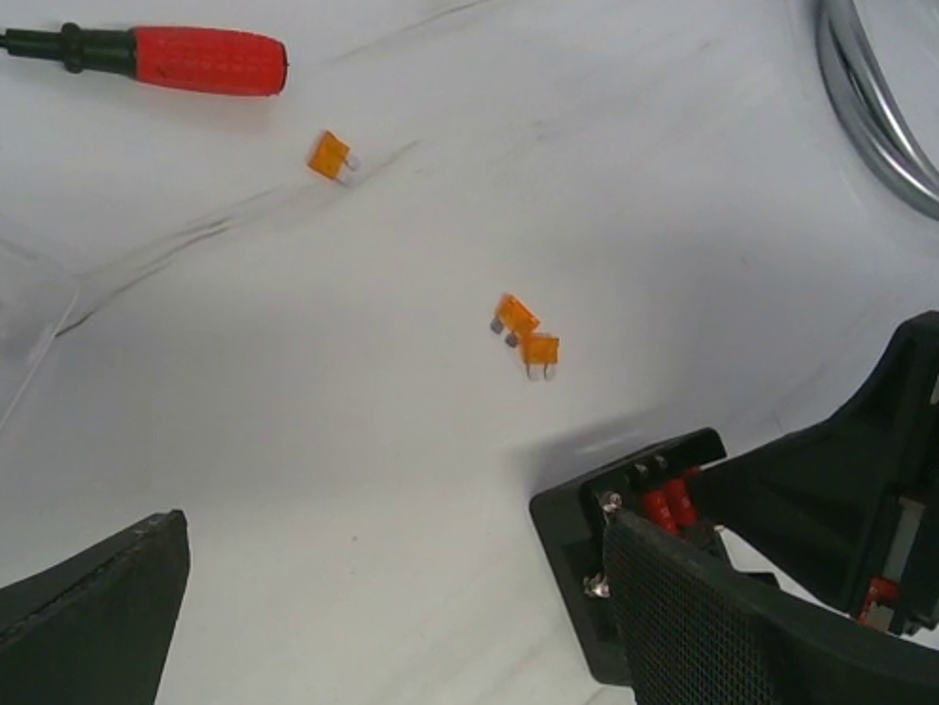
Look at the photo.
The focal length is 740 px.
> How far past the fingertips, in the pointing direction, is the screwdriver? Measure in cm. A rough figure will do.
20 centimetres
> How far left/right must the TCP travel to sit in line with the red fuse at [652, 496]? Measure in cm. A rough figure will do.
11 centimetres right
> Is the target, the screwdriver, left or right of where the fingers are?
left
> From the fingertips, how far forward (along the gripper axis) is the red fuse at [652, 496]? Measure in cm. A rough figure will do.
9 centimetres
